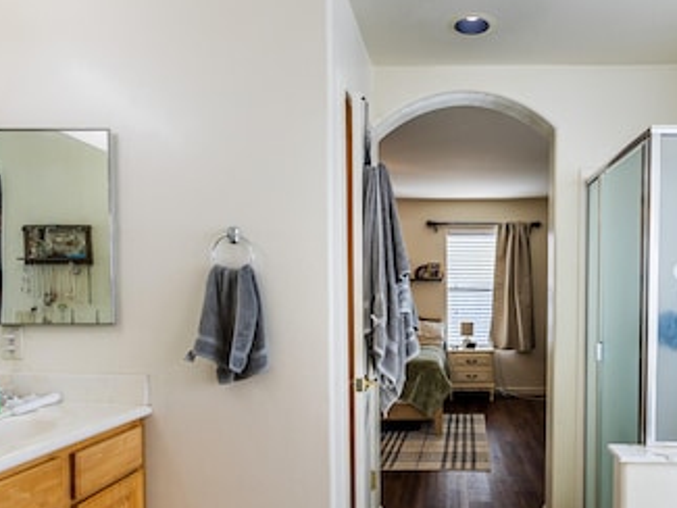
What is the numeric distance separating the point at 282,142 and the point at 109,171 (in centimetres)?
59

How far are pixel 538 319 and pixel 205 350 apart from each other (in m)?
5.77

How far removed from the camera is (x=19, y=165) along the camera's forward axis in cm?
223

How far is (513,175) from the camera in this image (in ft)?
18.7

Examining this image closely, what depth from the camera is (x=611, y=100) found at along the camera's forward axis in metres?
2.82

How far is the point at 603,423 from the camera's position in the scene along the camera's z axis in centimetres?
241

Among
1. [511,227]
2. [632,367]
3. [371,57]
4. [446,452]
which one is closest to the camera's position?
[632,367]

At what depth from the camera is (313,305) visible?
79.3 inches

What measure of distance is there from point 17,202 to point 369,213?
1228 millimetres

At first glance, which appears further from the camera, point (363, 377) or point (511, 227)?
point (511, 227)

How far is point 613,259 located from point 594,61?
1079 mm

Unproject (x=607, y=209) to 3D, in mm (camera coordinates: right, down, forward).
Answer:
(1231, -208, 2453)

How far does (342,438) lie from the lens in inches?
82.0

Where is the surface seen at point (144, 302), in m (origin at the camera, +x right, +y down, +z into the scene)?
(-0.64, 0.18, 2.14)

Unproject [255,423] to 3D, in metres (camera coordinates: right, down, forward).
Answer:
(-0.28, 0.60, 2.03)

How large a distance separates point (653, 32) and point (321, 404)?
215cm

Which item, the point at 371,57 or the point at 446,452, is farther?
the point at 446,452

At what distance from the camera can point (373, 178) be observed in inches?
98.9

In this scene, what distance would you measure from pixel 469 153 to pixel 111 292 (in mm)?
3519

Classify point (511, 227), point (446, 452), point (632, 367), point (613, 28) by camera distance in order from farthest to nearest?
point (511, 227)
point (446, 452)
point (613, 28)
point (632, 367)

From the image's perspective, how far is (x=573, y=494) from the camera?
272 centimetres

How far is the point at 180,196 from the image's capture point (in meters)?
2.14

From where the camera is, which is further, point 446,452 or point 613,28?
point 446,452
